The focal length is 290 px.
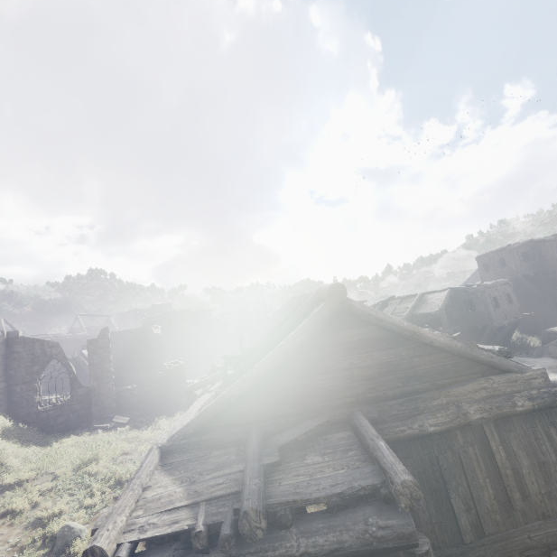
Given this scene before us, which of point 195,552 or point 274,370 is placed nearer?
point 195,552

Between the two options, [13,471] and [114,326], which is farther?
[114,326]

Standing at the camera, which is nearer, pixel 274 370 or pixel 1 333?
pixel 274 370

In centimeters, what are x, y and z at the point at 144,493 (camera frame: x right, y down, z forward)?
(-238, 386, 521)

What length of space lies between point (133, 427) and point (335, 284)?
1773 cm

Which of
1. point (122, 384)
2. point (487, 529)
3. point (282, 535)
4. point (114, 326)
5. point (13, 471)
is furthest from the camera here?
point (114, 326)

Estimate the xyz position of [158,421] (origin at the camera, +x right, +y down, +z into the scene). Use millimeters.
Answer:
(-7691, 9244, 18697)

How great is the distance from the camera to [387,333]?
670cm

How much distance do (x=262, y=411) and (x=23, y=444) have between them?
50.2ft

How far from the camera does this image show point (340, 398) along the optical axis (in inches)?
260

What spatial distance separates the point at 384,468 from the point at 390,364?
2489mm

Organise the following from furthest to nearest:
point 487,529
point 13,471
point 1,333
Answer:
point 1,333, point 13,471, point 487,529

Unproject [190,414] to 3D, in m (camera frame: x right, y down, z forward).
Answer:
(-2.45, 3.82, 8.08)

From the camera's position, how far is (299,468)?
201 inches

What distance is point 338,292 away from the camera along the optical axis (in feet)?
21.1

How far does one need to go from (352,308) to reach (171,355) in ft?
148

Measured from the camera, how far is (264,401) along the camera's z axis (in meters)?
6.57

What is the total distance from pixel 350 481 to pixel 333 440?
1268 mm

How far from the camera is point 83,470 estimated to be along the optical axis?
1231cm

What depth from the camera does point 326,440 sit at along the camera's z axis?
5.84 meters

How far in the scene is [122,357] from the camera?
37.1 meters

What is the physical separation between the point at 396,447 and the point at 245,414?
3417 millimetres

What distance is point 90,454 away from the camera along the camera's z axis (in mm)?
13491
